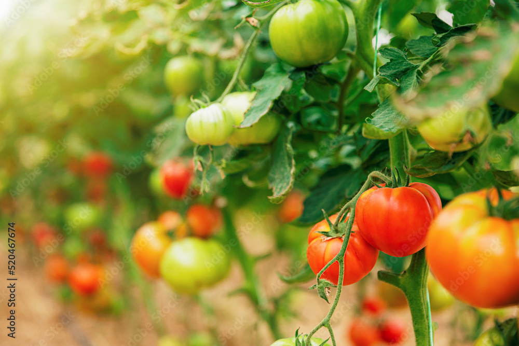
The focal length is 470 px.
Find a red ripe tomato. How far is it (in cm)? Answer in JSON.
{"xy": [397, 217], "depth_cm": 40.3}
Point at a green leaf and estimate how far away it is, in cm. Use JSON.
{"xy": [282, 165], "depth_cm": 52.9}
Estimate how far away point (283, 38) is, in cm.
48.6
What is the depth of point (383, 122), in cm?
40.7
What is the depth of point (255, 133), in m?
0.536
